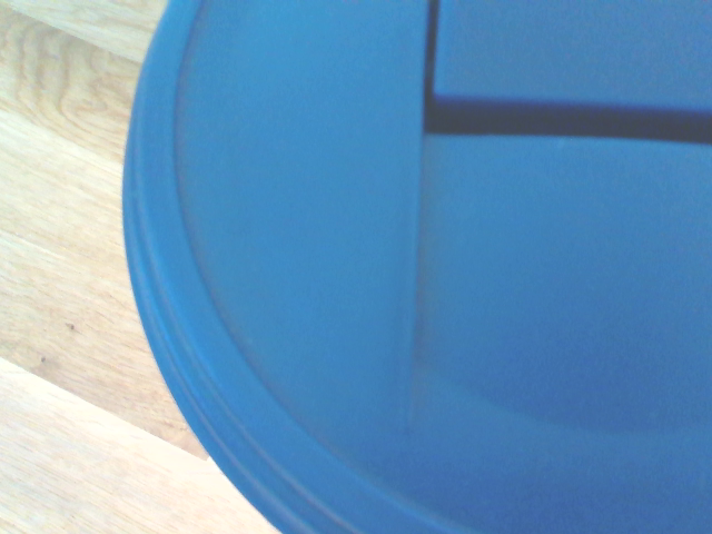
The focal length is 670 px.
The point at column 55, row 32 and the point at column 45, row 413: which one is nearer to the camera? The point at column 45, row 413.
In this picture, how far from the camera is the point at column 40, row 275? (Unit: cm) 30.0 cm.
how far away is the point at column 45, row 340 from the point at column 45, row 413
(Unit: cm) 3.1 cm.
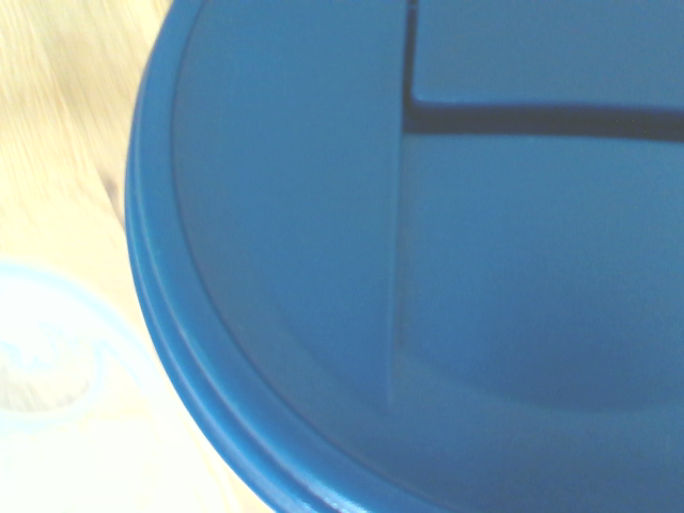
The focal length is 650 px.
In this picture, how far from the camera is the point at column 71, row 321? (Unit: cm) 34.5 cm.
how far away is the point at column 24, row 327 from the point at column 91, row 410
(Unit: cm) 6.0 cm.
